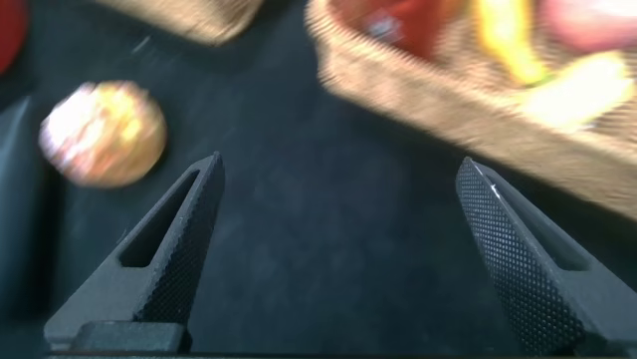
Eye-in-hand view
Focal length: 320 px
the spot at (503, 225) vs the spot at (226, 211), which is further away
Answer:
The spot at (226, 211).
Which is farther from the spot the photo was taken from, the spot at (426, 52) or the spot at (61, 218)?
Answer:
The spot at (61, 218).
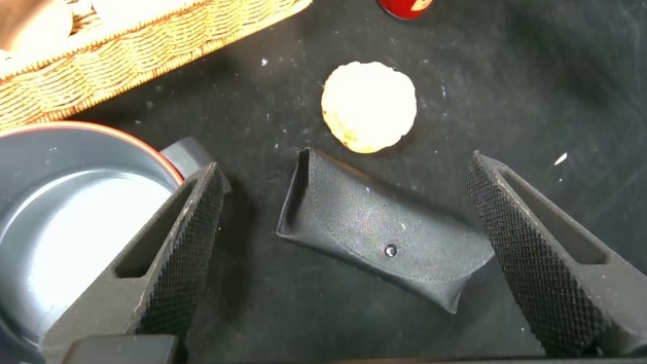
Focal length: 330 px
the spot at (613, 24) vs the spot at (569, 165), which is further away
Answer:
The spot at (613, 24).
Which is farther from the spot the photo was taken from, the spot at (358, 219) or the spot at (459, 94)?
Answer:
The spot at (459, 94).
